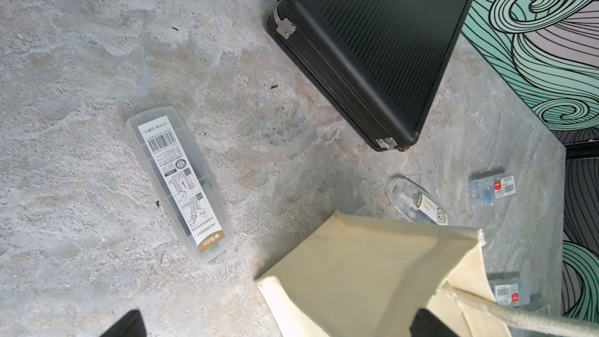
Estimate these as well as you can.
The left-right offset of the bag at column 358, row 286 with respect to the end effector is 6 cm to the right.
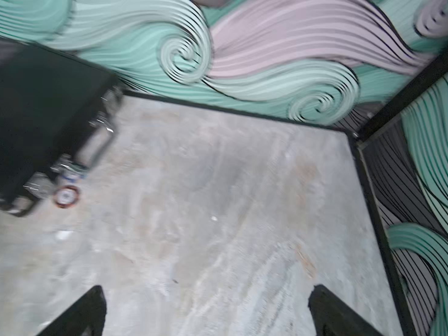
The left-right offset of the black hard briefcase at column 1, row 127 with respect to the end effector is 33 cm to the left.
